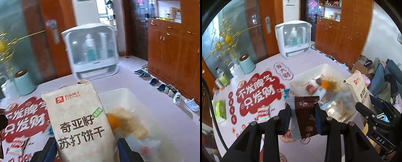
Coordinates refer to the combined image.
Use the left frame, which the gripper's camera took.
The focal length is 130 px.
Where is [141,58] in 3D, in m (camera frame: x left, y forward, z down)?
(-1.092, 3.175, -0.642)

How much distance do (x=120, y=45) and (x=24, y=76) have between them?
10.167 ft

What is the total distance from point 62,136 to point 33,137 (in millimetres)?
368

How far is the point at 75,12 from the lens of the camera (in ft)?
2.21

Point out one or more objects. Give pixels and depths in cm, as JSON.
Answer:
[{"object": "tall beige cracker packet", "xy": [84, 140], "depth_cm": 10.3}]

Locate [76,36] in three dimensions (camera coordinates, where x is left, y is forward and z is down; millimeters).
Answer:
(112, 606, -235)

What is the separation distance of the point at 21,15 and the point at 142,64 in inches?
103.87

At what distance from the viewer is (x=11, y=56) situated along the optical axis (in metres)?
0.63

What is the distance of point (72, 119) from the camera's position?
0.11 meters

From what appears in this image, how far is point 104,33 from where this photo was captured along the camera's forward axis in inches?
24.26

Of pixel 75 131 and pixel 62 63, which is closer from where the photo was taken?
pixel 75 131

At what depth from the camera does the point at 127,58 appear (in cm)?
320.9

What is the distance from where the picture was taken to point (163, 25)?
1658 millimetres

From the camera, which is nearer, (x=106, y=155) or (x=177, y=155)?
(x=106, y=155)

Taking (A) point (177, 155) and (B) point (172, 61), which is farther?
(B) point (172, 61)

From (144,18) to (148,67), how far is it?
4.173ft

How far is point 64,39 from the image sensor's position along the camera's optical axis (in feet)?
2.00

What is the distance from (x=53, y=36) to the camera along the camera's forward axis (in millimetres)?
698
